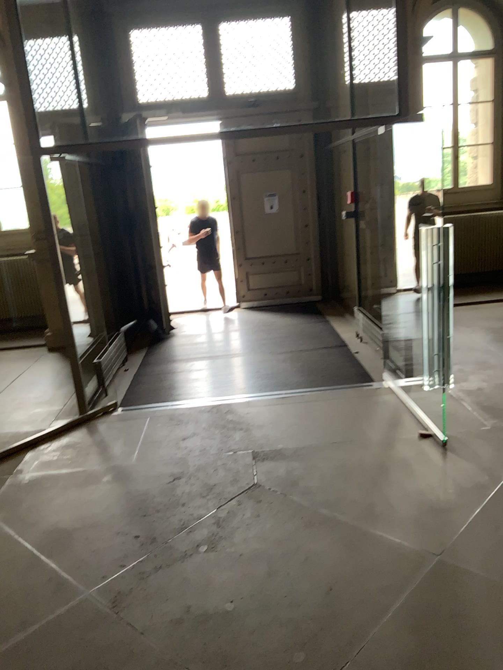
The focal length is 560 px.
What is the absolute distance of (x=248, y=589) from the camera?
2.72 metres

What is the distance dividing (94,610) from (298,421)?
2.30 m

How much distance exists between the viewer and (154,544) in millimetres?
3133

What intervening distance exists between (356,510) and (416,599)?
760 millimetres

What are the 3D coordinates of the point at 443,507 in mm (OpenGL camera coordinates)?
(1099, -1011, -3229)

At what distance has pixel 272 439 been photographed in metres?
4.29

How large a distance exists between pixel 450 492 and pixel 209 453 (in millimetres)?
1706

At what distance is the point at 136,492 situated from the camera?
370 cm

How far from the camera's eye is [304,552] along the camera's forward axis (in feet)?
9.68

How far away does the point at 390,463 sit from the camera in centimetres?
379

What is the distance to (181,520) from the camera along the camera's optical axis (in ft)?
10.9

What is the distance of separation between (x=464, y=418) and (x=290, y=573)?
222cm

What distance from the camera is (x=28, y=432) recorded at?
4.70 metres

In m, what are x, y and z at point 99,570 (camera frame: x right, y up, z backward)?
(-0.81, -1.26, -2.95)

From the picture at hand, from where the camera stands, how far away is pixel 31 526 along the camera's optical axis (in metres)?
3.43

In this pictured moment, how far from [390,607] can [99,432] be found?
2935 millimetres

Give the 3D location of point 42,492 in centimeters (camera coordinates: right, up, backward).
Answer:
(-144, -109, -381)
